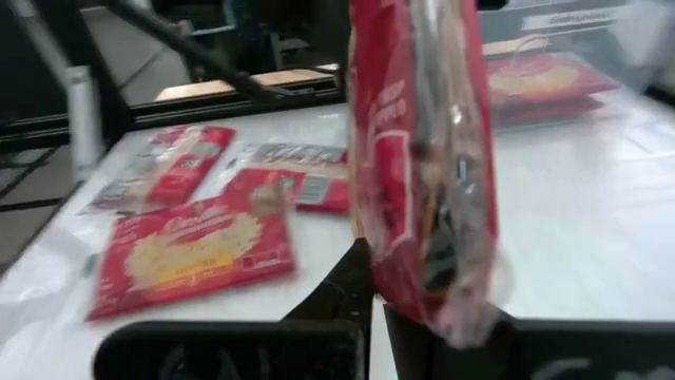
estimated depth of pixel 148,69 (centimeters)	324
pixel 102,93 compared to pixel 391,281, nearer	pixel 391,281
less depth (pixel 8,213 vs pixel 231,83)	pixel 231,83
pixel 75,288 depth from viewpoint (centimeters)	27
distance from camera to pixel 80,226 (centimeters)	33
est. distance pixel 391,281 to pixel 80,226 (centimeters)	37
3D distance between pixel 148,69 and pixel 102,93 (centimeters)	333
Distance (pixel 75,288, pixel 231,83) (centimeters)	30
